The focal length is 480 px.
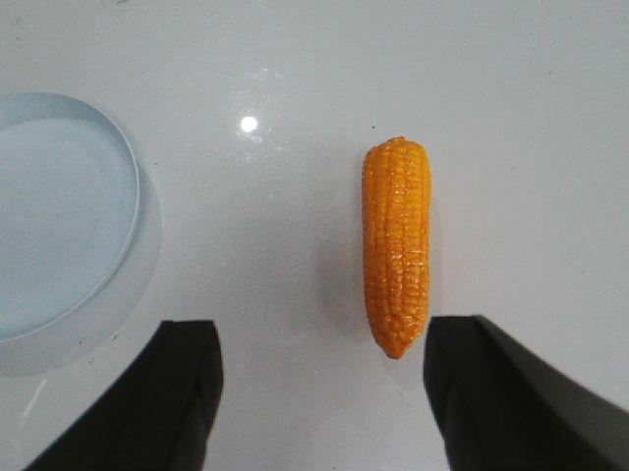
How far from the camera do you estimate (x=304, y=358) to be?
0.309m

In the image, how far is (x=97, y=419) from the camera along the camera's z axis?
3.15 inches

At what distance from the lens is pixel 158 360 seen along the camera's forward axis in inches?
3.78

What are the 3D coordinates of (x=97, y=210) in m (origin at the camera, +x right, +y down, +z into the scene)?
(-0.154, -0.010, 0.352)

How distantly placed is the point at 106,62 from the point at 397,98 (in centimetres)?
23.5

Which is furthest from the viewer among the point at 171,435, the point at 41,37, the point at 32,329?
the point at 41,37

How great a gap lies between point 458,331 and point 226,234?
25.2 centimetres

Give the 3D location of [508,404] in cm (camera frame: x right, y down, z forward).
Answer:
(3.5, 3.2, 8.6)

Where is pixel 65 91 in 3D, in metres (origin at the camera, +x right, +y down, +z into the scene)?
(-0.196, -0.105, 0.388)

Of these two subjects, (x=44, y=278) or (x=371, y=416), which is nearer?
(x=371, y=416)

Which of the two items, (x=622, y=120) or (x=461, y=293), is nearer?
(x=461, y=293)

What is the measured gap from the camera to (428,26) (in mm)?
380

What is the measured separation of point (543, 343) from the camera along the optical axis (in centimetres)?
30.0

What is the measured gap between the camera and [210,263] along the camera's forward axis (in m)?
0.333

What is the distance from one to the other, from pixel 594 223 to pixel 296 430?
23.4cm

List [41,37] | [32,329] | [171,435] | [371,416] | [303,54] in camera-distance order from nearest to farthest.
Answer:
[171,435], [371,416], [32,329], [303,54], [41,37]

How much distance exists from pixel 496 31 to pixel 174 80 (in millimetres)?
252

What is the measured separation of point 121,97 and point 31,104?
0.071 m

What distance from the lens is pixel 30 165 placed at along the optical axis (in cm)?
36.9

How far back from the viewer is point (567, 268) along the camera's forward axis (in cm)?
31.3

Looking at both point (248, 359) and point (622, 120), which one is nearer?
point (248, 359)

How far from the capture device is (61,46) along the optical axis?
1.321 feet

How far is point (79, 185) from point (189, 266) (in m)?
0.107
